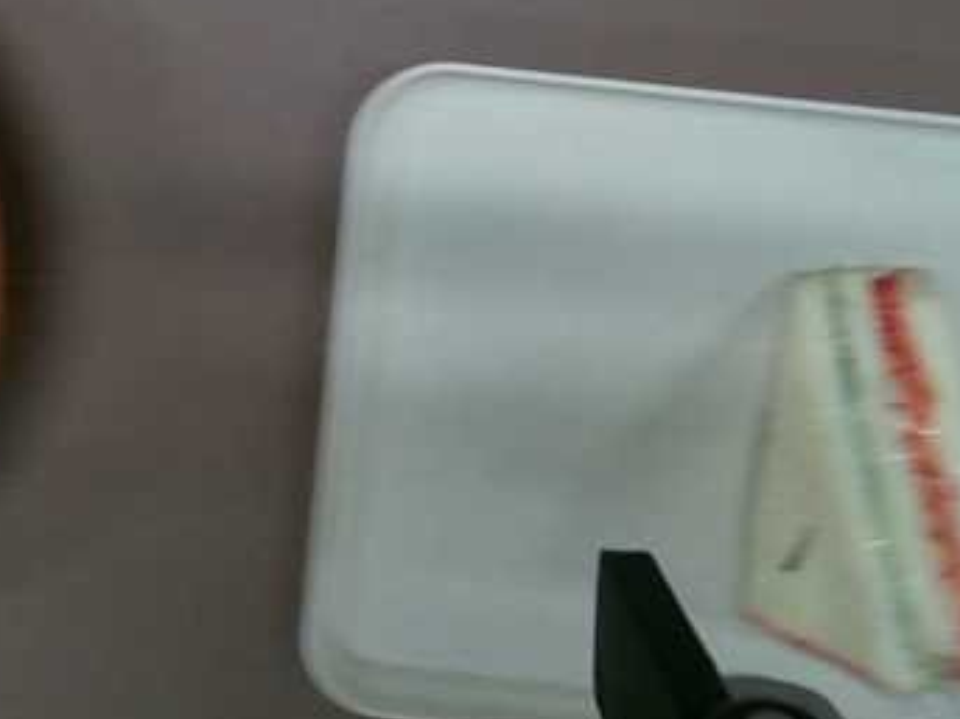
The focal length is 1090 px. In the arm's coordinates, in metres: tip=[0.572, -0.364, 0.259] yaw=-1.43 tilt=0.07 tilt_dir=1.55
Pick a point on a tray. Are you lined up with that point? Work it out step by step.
Tray: at (572, 250)
Spot straight below the gripper: (379, 250)
Offset right in the picture ≈ 0.073 m
Offset up in the picture ≈ 0.000 m
Picture right, in the arm's axes = (cos(yaw), sin(yaw)) = (cos(-1.43), sin(-1.43)) = (0.140, -0.990)
Picture up, in the arm's axes = (-sin(yaw), cos(yaw)) = (0.990, 0.140)
Move = offset right × picture right + offset up × picture up = 0.073 × (0.140, -0.990) + 0.000 × (0.990, 0.140) = (0.010, -0.072) m
Target = tip + move = (0.572, -0.364) + (0.010, -0.072) = (0.582, -0.436) m
Length of the move = √(0.010² + (-0.072)²) = 0.073 m
Lined up (within 0.02 m)? 0.073 ≥ 0.02, so no
